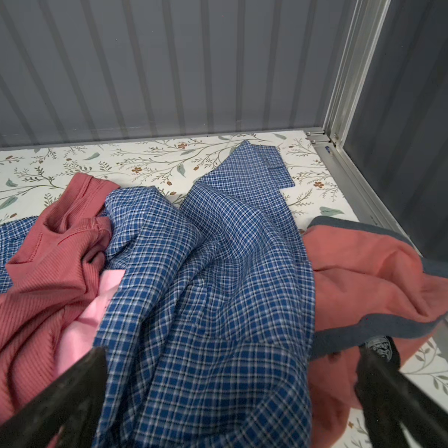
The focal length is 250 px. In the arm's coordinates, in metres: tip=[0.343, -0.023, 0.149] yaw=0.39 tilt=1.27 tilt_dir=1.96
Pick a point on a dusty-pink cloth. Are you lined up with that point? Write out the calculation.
Dusty-pink cloth: at (78, 336)
Where the gripper would land, going straight down: (228, 401)
Error right in the picture: about -0.090 m
Error up in the picture: about 0.031 m
Picture right, in the arm's axes = (cos(yaw), sin(yaw)) = (cos(0.39), sin(0.39)) = (0.925, 0.380)
Picture up, in the arm's axes = (-sin(yaw), cos(yaw)) = (-0.380, 0.925)
Move = error right * picture right + error up * picture up = -0.090 * (0.925, 0.380) + 0.031 * (-0.380, 0.925) = (-0.095, -0.006) m
Target = tip + move = (0.343, -0.023) + (-0.095, -0.006) = (0.248, -0.029) m
Length of the move = sqrt((-0.095)^2 + (-0.006)^2) = 0.095 m
Lined up (within 0.02 m)? 0.095 >= 0.02, so no
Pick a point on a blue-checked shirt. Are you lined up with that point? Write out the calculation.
Blue-checked shirt: at (205, 333)
Where the gripper would land, going straight down: (228, 401)
Error right in the picture: about -0.016 m
Error up in the picture: about 0.038 m
Picture right, in the arm's axes = (cos(yaw), sin(yaw)) = (cos(0.39), sin(0.39)) = (0.925, 0.380)
Picture up, in the arm's axes = (-sin(yaw), cos(yaw)) = (-0.380, 0.925)
Move = error right * picture right + error up * picture up = -0.016 * (0.925, 0.380) + 0.038 * (-0.380, 0.925) = (-0.029, 0.029) m
Target = tip + move = (0.343, -0.023) + (-0.029, 0.029) = (0.314, 0.006) m
Length of the move = sqrt((-0.029)^2 + 0.029^2) = 0.041 m
Lined up (within 0.02 m)? 0.041 >= 0.02, so no
